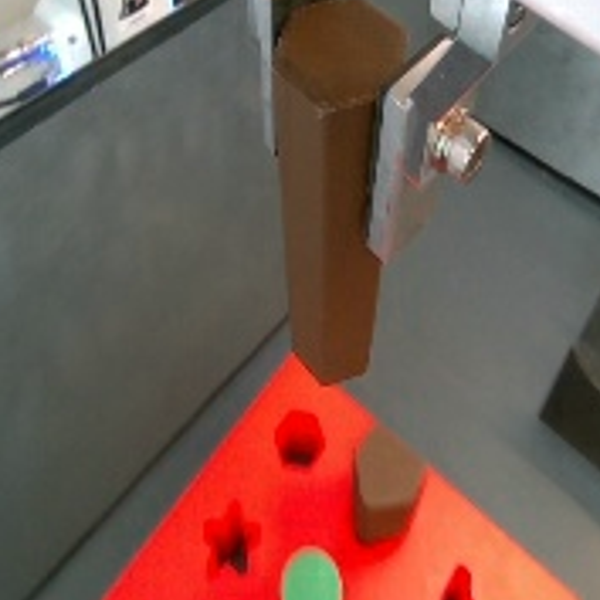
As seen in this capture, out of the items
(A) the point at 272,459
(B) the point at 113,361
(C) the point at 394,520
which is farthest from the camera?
(B) the point at 113,361

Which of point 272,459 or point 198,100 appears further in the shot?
point 198,100

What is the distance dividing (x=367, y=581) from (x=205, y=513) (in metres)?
0.111

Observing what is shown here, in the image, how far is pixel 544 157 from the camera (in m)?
0.587

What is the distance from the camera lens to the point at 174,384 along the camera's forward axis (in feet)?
1.426

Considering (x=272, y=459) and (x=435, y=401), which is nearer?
(x=272, y=459)

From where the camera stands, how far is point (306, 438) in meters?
0.411

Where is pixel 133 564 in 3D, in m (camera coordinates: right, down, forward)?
(-0.106, 0.126, 0.342)

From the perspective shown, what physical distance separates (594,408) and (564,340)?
9.5cm

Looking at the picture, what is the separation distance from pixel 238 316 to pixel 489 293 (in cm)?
24.1

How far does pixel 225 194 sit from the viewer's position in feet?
1.508

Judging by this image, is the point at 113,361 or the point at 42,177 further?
the point at 113,361

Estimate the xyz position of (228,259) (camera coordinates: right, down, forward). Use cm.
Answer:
(-6.1, -2.7, 46.1)

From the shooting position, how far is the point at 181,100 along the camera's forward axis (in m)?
0.440

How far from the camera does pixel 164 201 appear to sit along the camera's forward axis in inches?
16.96

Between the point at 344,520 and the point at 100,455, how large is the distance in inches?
7.39

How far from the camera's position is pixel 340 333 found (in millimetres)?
172

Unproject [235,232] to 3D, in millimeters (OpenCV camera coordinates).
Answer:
(-56, -45, 464)

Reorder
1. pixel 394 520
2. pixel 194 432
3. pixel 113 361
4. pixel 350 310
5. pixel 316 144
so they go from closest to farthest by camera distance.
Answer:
pixel 316 144 → pixel 350 310 → pixel 394 520 → pixel 113 361 → pixel 194 432

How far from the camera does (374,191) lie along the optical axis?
0.418ft

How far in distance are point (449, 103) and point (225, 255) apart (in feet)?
1.200

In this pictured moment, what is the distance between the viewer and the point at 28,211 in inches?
14.89

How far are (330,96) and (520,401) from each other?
15.56 inches
